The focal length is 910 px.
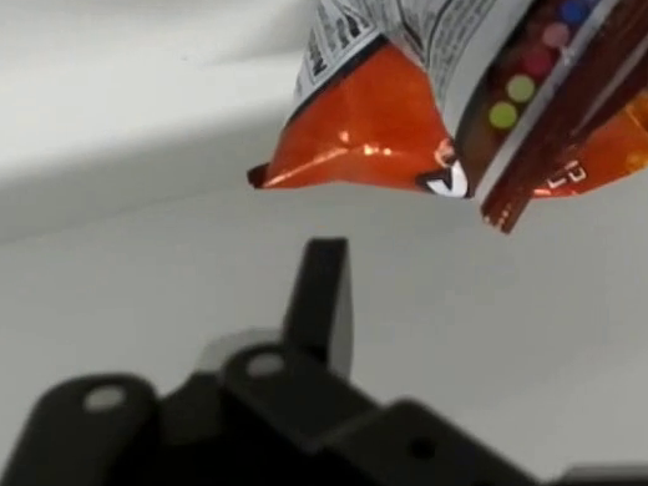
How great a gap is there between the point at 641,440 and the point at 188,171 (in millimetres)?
237

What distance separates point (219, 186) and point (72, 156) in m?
0.087

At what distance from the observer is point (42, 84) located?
0.904 feet

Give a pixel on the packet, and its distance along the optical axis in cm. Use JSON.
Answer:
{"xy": [547, 13], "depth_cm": 17.7}

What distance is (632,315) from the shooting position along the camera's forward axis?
0.419 m

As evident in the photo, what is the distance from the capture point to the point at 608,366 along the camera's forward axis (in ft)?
1.365

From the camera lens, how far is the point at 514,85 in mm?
179

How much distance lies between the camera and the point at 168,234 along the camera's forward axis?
0.409 m

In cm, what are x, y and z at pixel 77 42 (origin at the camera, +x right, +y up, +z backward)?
(-6.8, 5.6, -25.7)

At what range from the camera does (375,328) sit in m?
0.410

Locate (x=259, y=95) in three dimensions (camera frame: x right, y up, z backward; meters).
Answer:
(-0.023, 0.053, -0.325)

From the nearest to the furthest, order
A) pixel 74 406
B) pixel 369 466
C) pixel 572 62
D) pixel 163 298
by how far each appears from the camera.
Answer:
pixel 369 466 < pixel 74 406 < pixel 572 62 < pixel 163 298

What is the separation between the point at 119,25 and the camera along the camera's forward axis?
0.832 ft

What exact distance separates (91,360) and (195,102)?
13.9 centimetres

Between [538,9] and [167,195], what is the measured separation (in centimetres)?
25.2

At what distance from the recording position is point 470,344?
0.413 m

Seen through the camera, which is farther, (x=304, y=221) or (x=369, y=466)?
(x=304, y=221)
